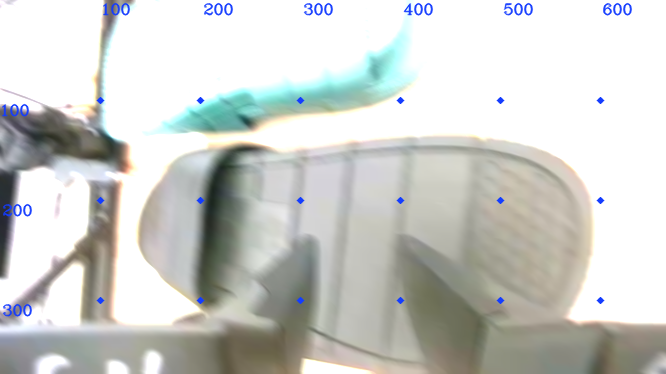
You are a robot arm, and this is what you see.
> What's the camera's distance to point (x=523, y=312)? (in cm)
6.1
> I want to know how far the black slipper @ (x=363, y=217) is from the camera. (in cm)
16.1
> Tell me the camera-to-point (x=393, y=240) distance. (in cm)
15.4
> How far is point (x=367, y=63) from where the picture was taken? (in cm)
19.4
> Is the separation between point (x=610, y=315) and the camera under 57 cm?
yes
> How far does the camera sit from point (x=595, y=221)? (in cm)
13.3
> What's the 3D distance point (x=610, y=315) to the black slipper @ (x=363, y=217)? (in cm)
27.2
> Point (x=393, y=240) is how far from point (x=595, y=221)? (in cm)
8.0
